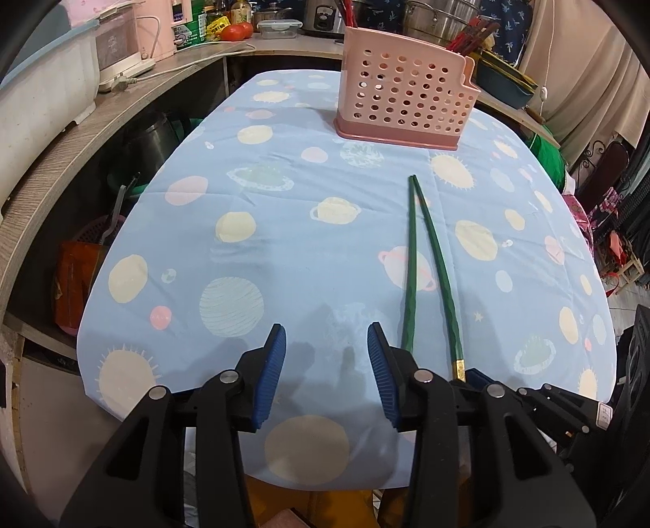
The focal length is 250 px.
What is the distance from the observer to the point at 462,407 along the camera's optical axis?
6.4 cm

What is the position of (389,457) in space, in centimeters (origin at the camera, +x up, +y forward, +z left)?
(-12.5, 12.2, -4.1)

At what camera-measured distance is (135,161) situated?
418 mm

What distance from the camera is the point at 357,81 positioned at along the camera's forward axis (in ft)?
0.74

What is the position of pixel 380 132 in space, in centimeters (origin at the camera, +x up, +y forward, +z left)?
(16.8, 28.3, -7.0)

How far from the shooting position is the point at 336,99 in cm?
36.0

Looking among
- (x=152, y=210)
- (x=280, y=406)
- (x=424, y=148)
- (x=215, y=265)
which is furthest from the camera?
(x=424, y=148)

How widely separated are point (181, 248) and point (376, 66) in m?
0.27

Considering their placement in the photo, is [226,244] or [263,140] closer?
[226,244]

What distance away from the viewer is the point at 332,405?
5.47 inches

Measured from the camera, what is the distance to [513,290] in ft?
0.64

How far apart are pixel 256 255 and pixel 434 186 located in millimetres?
207

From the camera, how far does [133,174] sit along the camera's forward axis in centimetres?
43.2

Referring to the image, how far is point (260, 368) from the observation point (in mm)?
83

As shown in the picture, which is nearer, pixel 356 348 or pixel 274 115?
pixel 356 348

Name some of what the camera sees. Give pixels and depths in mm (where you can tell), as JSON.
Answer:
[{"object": "cloth-covered table", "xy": [284, 211], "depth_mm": 214}, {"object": "chopsticks", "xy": [410, 265], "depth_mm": 198}, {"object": "wooden counter", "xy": [73, 139]}, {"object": "pink perforated utensil holder", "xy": [404, 103], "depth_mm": 249}]

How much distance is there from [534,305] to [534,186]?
0.855 feet

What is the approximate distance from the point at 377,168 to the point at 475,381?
22.9 cm
